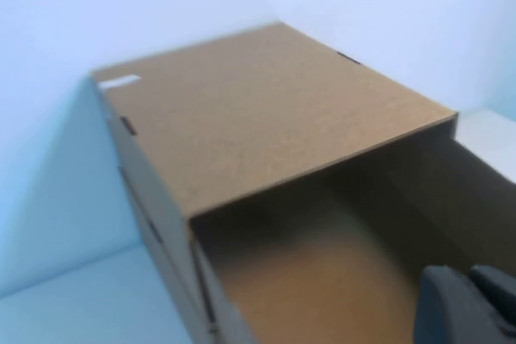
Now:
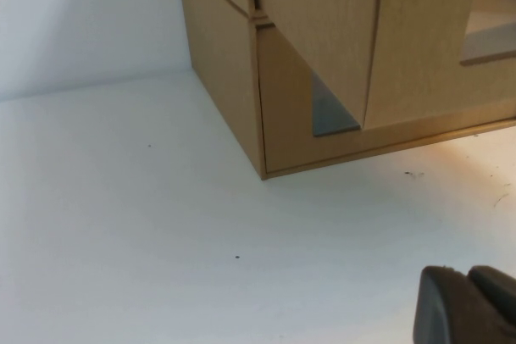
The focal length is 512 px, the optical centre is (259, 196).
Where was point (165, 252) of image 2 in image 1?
out of view
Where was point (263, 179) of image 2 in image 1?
out of view
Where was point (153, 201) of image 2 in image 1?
out of view
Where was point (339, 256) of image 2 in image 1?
out of view
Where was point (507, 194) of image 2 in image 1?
out of view
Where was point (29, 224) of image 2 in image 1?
out of view
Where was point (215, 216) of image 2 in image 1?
out of view
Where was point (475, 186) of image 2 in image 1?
out of view
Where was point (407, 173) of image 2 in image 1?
out of view
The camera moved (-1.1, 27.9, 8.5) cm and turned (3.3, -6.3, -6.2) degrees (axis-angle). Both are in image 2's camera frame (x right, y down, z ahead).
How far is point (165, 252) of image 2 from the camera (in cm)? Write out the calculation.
Match in image 1: out of view, so can't triangulate
Depth by eye: about 37.3 cm
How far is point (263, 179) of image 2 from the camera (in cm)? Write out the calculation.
Match in image 1: out of view, so can't triangulate
Depth by eye: about 45.0 cm
